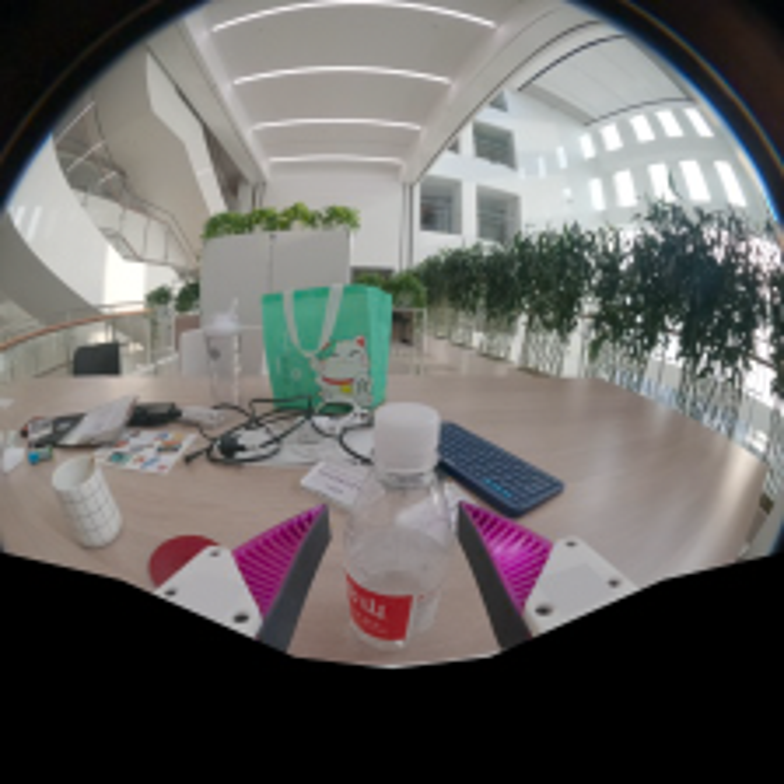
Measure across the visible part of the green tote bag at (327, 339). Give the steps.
Physical span ≈ 21.9 cm
Edge pixels: (327, 288), (327, 400)
Span in the image = 400 - 288 = 112 px
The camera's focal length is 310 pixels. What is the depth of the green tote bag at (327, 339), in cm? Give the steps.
Distance from the camera = focal length × physical span / span in the image = 310 × 21.9 / 112 = 60.6 cm
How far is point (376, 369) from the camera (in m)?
0.61
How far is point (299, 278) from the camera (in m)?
2.60
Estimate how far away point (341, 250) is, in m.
2.62
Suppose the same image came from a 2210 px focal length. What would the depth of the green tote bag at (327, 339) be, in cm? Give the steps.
Distance from the camera = focal length × physical span / span in the image = 2210 × 21.9 / 112 = 432.1 cm
